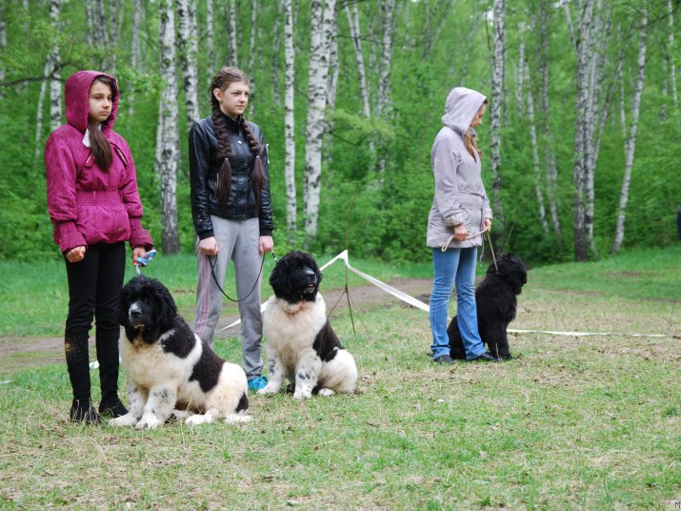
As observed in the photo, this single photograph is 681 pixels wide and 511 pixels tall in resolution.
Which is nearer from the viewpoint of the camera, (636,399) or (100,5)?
(636,399)

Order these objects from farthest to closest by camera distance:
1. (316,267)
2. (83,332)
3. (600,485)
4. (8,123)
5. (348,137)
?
(348,137), (8,123), (316,267), (83,332), (600,485)

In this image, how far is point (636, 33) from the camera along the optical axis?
31.7 m

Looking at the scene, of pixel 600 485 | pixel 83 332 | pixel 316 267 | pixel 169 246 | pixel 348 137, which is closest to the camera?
pixel 600 485

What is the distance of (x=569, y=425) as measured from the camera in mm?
4872

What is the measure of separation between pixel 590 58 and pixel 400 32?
626 inches

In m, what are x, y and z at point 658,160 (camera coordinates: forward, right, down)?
(21.03, 9.02, -2.69)

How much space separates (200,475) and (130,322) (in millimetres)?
1136

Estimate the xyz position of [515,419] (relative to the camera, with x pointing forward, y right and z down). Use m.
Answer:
(5.07, 1.20, 1.12)

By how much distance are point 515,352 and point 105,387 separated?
4537 millimetres

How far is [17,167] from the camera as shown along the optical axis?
23.5 metres

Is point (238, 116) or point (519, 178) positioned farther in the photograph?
point (519, 178)

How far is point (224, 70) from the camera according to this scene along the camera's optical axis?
593cm

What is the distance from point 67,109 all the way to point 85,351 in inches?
61.8

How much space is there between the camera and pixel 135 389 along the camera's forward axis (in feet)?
15.9

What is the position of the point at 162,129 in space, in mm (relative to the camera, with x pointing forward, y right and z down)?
(21218, -5106, -3618)

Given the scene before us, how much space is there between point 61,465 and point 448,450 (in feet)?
7.14

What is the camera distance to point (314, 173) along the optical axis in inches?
741

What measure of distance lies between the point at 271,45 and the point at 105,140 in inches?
1328

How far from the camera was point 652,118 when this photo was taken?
1123 inches

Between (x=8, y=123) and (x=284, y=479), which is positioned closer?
(x=284, y=479)

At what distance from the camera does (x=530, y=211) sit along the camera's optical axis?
28446 millimetres

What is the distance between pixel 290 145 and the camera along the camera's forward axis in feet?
62.7
